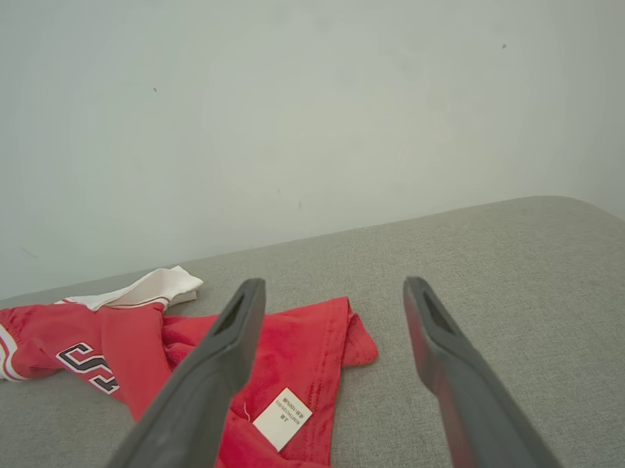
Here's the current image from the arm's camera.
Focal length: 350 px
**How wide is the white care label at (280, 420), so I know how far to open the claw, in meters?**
About 0.030 meters

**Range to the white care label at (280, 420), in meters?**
About 0.231 meters

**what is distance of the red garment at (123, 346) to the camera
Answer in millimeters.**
About 274 millimeters

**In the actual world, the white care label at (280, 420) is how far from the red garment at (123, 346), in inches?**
About 5.7 inches

